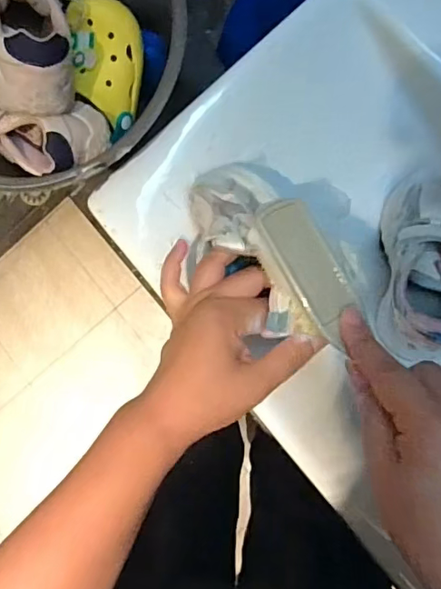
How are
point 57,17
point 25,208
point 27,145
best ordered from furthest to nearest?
point 25,208, point 27,145, point 57,17

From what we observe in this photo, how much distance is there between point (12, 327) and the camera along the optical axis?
125.0cm

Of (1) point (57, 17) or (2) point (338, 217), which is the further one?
(2) point (338, 217)

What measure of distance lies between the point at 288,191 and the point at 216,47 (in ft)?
0.674

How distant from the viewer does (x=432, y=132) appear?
1.633 feet

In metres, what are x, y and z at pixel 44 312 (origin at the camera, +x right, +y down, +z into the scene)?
(-0.438, 0.042, 1.248)

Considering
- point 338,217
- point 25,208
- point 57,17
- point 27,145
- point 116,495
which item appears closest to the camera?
point 116,495

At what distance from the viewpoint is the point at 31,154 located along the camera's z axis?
0.461 metres

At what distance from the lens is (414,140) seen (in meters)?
0.506

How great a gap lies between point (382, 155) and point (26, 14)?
0.362 meters

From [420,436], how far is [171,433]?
0.148 m

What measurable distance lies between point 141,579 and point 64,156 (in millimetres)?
370

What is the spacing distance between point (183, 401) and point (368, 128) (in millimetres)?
333

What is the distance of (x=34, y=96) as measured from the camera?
15.62 inches

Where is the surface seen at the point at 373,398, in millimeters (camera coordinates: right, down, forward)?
(88, 59, 314)

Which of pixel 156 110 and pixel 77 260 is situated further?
pixel 77 260

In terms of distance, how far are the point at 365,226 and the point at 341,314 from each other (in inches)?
8.79

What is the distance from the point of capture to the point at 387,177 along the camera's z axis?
525 mm

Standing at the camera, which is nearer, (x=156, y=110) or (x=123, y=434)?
(x=123, y=434)

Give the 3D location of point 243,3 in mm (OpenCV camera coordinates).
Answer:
(25, -321, 541)

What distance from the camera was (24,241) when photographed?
48.30 inches

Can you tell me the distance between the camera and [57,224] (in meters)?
1.222

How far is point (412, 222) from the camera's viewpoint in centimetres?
48.8
